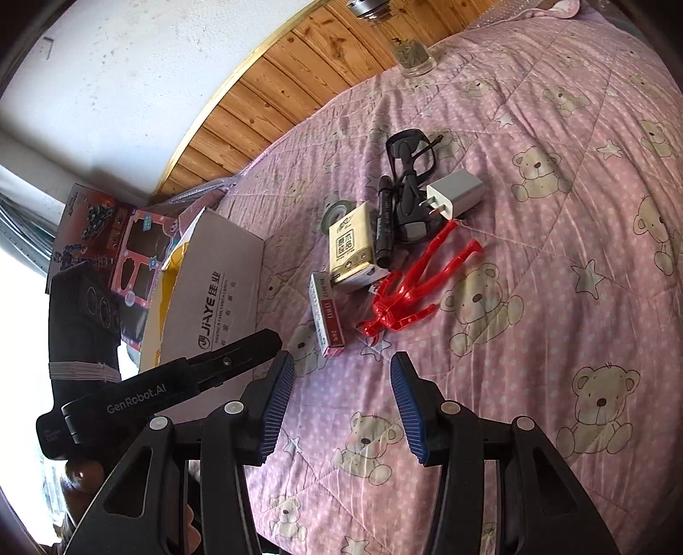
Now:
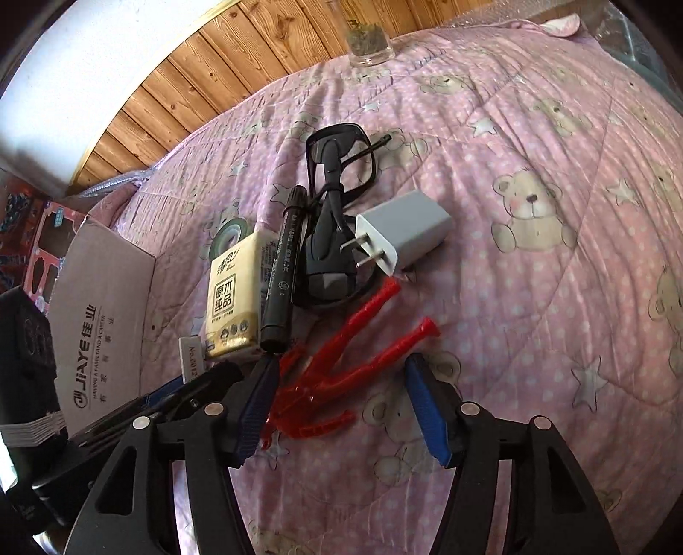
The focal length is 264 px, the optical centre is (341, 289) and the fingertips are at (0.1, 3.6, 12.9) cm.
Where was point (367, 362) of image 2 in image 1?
[440, 271]
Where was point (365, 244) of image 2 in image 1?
[433, 203]
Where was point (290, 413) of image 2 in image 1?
[393, 310]
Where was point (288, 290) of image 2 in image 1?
[390, 232]
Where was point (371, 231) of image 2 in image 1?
[436, 194]
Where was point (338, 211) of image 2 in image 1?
[415, 187]
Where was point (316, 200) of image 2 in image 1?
[398, 183]
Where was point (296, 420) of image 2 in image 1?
[397, 315]
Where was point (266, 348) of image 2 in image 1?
[381, 264]
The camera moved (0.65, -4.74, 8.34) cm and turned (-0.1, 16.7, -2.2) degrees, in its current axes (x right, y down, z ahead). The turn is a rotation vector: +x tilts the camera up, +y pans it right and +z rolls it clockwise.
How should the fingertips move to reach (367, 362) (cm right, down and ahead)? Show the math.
In image 1: (440, 271)
Lens distortion: small
Corrected for the turn = (440, 271) rotated by (0.1, -16.7, 2.2) degrees = (359, 274)
Parallax in y = 274 - 362 = -88 px
Pixels from centre = 274 - 289 = -15 px
Depth = (focal length · move down - pixels from centre · move ahead) / parallax = (264 · (-4.74) - (-15) · 8.34) / (-88) = (-1251.36 - (-125.1)) / (-88) = -1126.26 / (-88) = 12.8 cm
Right of the camera = (x - centre x) · depth / focal length = (367 - 341) · 12.8 / 264 = 1.3 cm
Down from the camera = (y - centre y) · depth / focal length = (362 - 289) · 12.8 / 264 = 3.5 cm
Offset = (right, down, depth) - fingertips = (1.3, 3.5, 12.8) - (0.1, 3.6, 12.9) = (1.2, -0.1, -0.1) cm
Between the fingers? yes
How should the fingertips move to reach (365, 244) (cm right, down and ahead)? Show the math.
In image 1: (433, 203)
Lens distortion: too large to triangulate
Depth by eye ≈ 13.3 cm
Right of the camera = (x - centre x) · depth / focal length = (365 - 341) · 13.3 / 264 = 1.2 cm
Down from the camera = (y - centre y) · depth / focal length = (244 - 289) · 13.3 / 264 = -2.3 cm
Offset = (right, down, depth) - fingertips = (1.2, -2.3, 13.3) - (0.1, 3.6, 12.9) = (1.1, -5.9, 0.4) cm
Between the fingers? no
